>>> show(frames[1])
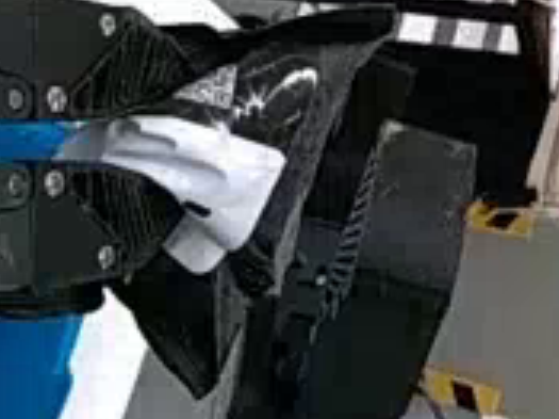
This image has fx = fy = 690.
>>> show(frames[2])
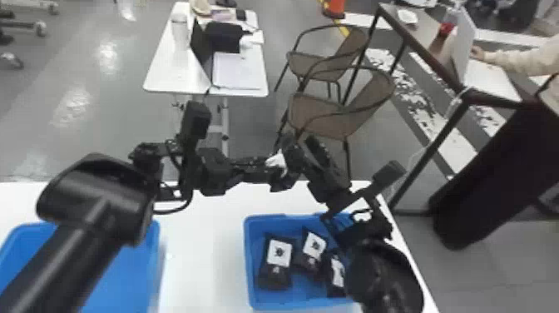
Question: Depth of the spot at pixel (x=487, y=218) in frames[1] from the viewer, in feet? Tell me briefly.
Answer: It's 8.1 feet away.

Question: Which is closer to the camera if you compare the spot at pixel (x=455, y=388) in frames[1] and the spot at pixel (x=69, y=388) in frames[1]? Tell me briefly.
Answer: Should be the spot at pixel (x=69, y=388) in frames[1].

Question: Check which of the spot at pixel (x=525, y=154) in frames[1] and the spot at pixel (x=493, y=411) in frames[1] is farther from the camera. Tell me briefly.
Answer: The spot at pixel (x=493, y=411) in frames[1] is the more distant one.

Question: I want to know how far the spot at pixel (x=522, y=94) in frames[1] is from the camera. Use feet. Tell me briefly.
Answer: I'd say 5.3 feet.

